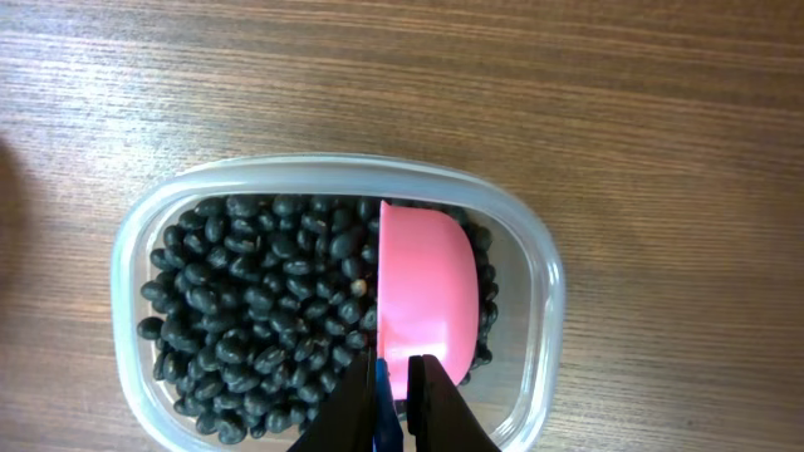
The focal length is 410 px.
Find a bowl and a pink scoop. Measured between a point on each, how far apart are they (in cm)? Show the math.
Bowl: at (509, 389), depth ≈ 22.2 cm
Pink scoop: at (429, 274), depth ≈ 13.5 cm
Gap in the image plane ≈ 9.0 cm
Depth gap = 22.2 − 13.5 = 8.7 cm
Total distance = √(gap in the image plane² + depth gap²) = √(9.0² + 8.7²) = 12.5 cm
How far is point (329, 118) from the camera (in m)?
0.202
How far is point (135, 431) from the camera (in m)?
0.238
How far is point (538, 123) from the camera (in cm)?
19.8
